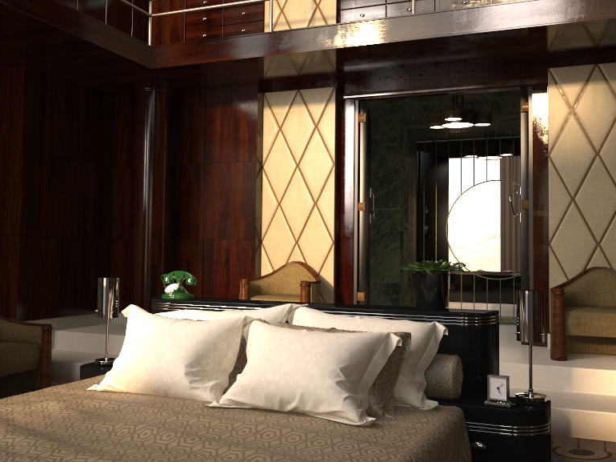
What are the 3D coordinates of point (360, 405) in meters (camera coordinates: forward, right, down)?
(2.16, 0.16, 0.53)

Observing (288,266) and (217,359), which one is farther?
(288,266)

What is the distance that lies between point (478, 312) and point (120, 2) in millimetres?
4257

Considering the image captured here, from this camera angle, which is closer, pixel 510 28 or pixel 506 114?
pixel 510 28

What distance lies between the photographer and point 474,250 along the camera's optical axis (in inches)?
269

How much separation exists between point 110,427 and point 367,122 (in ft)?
13.1

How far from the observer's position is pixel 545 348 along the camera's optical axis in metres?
4.78

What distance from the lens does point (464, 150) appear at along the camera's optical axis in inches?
271

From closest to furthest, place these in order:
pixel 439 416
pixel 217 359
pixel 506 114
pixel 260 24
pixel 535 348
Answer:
1. pixel 439 416
2. pixel 217 359
3. pixel 535 348
4. pixel 260 24
5. pixel 506 114

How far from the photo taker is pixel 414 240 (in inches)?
277

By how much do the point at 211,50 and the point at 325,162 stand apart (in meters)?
1.18

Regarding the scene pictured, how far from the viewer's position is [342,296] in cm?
540

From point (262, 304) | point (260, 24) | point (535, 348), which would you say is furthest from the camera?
point (260, 24)

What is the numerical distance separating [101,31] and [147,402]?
3011mm

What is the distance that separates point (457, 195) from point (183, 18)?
304 cm

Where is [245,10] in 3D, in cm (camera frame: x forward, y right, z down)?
(571, -51, -179)

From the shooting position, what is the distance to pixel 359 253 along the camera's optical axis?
541cm

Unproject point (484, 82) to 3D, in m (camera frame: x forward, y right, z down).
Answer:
(5.08, 1.25, -1.06)

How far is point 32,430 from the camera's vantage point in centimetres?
194

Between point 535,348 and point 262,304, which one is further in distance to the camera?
point 535,348

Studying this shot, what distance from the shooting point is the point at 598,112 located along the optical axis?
4.68m

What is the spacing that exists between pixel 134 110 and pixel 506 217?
3.54m

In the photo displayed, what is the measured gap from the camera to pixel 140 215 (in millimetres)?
5371
